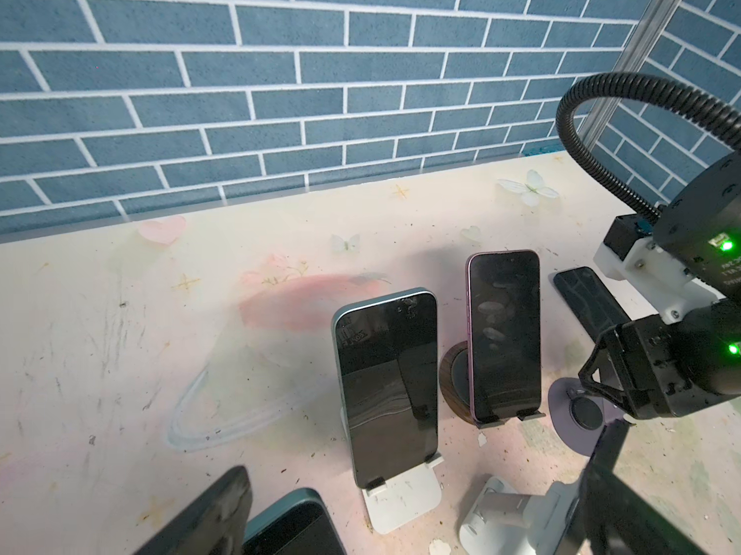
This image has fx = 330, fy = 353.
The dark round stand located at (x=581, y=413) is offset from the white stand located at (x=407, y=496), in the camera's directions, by 188 mm to the right, 40 mm up and 70 mm forward.
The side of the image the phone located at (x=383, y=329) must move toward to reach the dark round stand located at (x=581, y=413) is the right.
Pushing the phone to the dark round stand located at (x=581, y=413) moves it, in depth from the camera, farther
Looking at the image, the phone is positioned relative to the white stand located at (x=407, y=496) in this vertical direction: up.
